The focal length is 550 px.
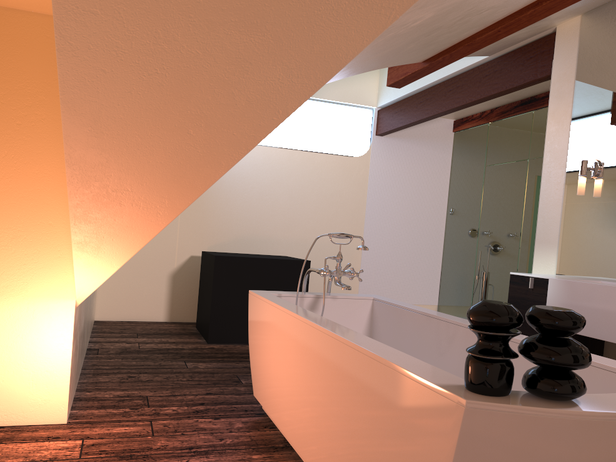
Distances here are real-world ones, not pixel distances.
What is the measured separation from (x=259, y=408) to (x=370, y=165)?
3.89m

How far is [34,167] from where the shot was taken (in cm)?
256

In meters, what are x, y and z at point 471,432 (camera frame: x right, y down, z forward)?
(0.35, 0.44, 1.18)

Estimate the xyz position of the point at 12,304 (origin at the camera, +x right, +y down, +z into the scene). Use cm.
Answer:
(-136, 34, 254)

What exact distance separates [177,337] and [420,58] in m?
3.15

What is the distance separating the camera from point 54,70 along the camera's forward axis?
2600mm

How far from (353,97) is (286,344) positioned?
4487mm

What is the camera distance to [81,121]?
155 cm

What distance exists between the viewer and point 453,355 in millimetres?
2411

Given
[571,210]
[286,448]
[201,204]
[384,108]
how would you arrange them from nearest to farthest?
[286,448], [571,210], [201,204], [384,108]

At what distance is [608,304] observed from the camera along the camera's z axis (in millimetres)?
2629

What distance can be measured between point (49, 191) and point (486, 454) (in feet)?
7.27

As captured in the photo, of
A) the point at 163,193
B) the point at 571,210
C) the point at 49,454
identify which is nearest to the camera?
the point at 163,193

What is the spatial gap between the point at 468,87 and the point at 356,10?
3724mm

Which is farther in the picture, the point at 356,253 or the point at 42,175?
the point at 356,253

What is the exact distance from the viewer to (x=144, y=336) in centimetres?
485

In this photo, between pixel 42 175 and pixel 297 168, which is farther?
pixel 297 168

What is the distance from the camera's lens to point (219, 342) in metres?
4.76

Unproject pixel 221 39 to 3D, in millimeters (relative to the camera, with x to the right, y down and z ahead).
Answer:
(-209, -461, 1355)

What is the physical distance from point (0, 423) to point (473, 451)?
7.51 ft

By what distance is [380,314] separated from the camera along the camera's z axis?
312 centimetres

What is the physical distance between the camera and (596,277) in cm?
325

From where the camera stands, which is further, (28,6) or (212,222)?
(212,222)
